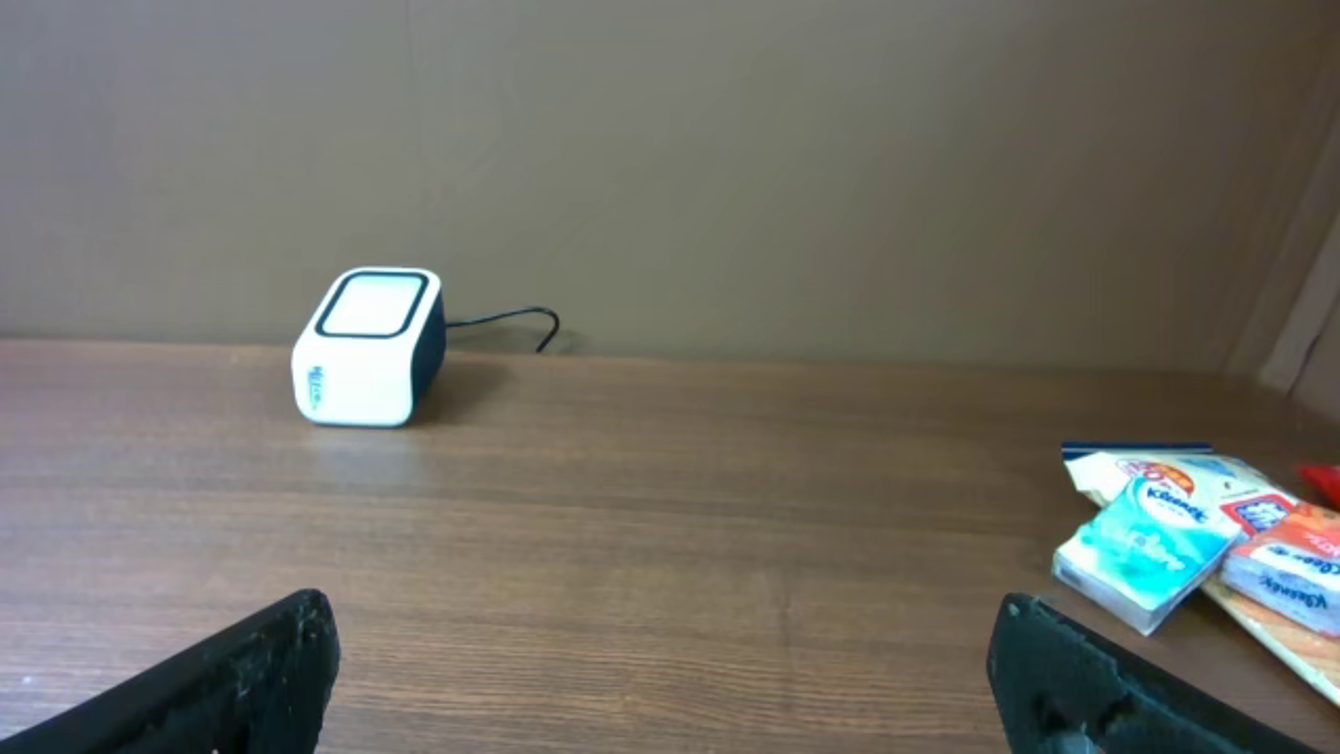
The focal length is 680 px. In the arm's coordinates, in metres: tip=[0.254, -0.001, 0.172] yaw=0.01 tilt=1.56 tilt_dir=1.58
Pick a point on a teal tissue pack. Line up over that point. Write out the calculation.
Teal tissue pack: pixel (1144, 549)
Where the gripper would land: below the image
Offset right in the image ≈ 0.251 m
Offset up in the image ≈ 0.207 m
Image right, in the arm's axes = (cos(yaw), sin(yaw)) = (cos(0.01), sin(0.01)) = (1.000, 0.010)
Image up, in the arm's axes = (-sin(yaw), cos(yaw)) = (-0.010, 1.000)
Move = offset right * image right + offset up * image up = 0.251 * (1.000, 0.010) + 0.207 * (-0.010, 1.000) = (0.249, 0.210) m
Target = tip + move = (0.254, -0.001) + (0.249, 0.210) = (0.503, 0.209) m
Distance to move = sqrt(0.249^2 + 0.210^2) = 0.326 m
Lined up to begin with (within 0.02 m)? 0.326 >= 0.02, so no
